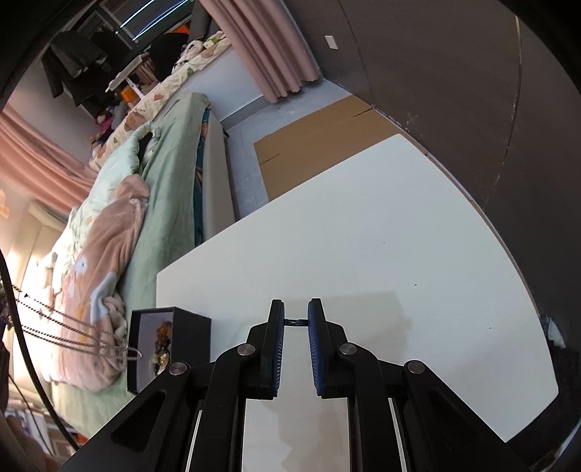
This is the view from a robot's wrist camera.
distance from camera to the point at (398, 318):
167 millimetres.
the point at (336, 251) z distance from camera:
219 millimetres.
far object the open black box @ (173, 349) vs the point at (173, 106):
The point at (173, 106).
the point at (205, 142) camera distance:
923 millimetres.
the point at (318, 153) to the point at (404, 226) depth separation:
743 millimetres.
